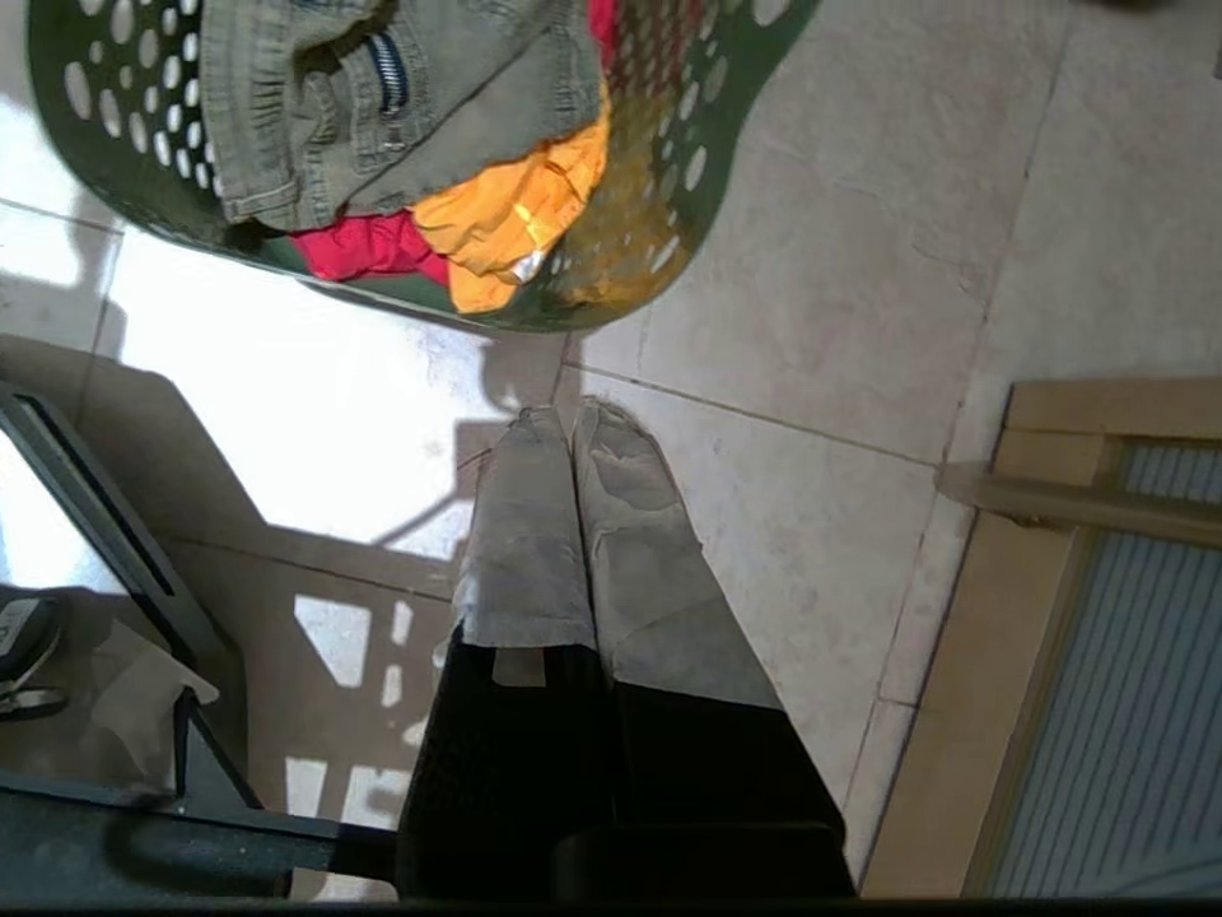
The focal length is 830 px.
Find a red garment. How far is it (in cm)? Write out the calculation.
Pixel: (364, 246)
Opposite edges: (294, 242), (430, 248)
Apparent span = sqrt((430 - 294)^2 + (248 - 242)^2) = 136 px
Actual span ≈ 9.2 cm
Distance = focal length * actual span / apparent span = 830 * 9.2 / 136 = 56.1 cm
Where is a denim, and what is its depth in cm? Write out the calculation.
Pixel: (325, 157)
Opposite edges: (204, 115), (596, 115)
Apparent span = 596 - 204 = 392 px
Actual span ≈ 22.6 cm
Distance = focal length * actual span / apparent span = 830 * 22.6 / 392 = 47.9 cm
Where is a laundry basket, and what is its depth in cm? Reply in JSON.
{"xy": [698, 52], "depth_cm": 39.0}
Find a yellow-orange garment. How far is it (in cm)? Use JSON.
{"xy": [494, 220], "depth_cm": 53.5}
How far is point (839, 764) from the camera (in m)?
0.696
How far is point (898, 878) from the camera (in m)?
0.665
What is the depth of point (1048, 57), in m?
0.663
